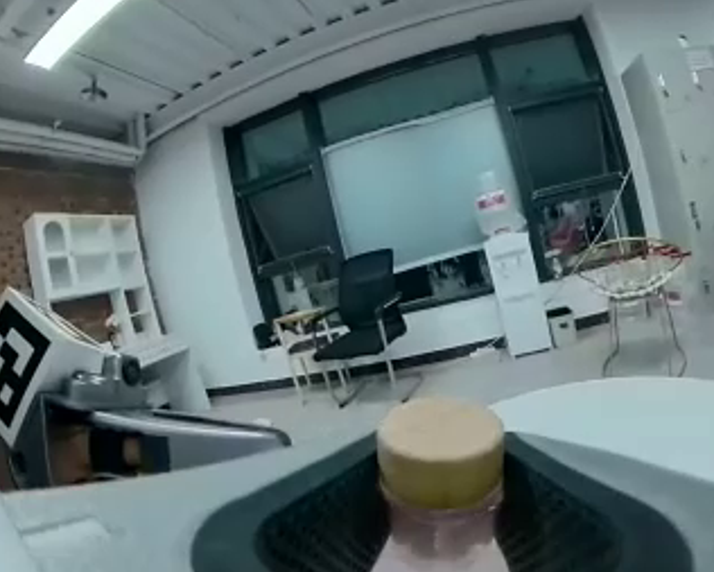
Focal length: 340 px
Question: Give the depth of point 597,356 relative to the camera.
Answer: 1.70 m

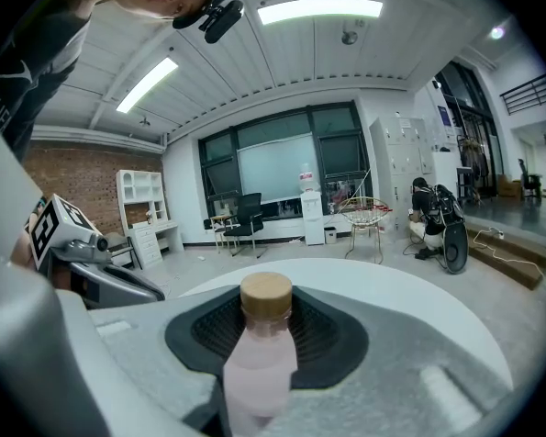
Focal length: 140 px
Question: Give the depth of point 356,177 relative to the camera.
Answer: 2.35 m

